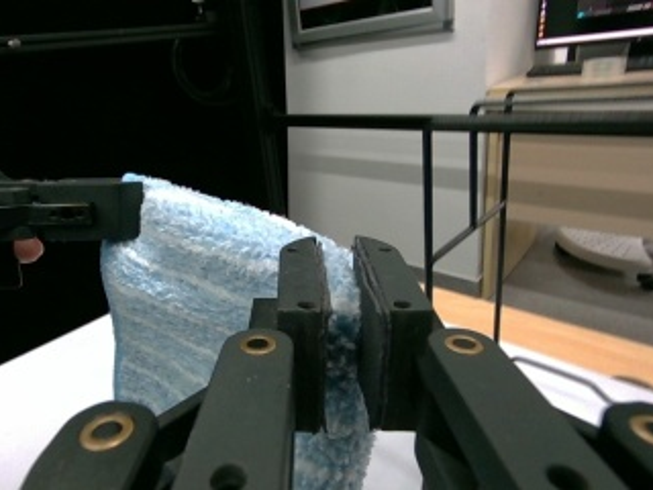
Now determine: the towel at [190, 307] or the surface at [470, 362], which is farther from the camera?
1. the towel at [190, 307] 2. the surface at [470, 362]
Answer: 1. the towel at [190, 307]
What's the z-distance of the surface at [398, 168] from the camera?
1. 108 cm 2. 165 cm
Answer: 2. 165 cm
How far does the surface at [627, 129] lie from the point of view of this shot?
1. 144 cm 2. 224 cm 3. 93 cm
Answer: 3. 93 cm
Let me know the depth of the surface at [470, 290].
1. 75 cm 2. 50 cm 3. 112 cm 4. 166 cm
Answer: 4. 166 cm
Estimate the extra distance from the camera to the surface at [168, 286] compared with the surface at [309, 321].
1. 20 cm 2. 9 cm 3. 43 cm 4. 4 cm
Answer: 2. 9 cm
What is the Euclidean distance between the surface at [25, 246] and the towel at [190, 307]?
1. 4 cm 2. 10 cm 3. 6 cm 4. 2 cm
Answer: 2. 10 cm
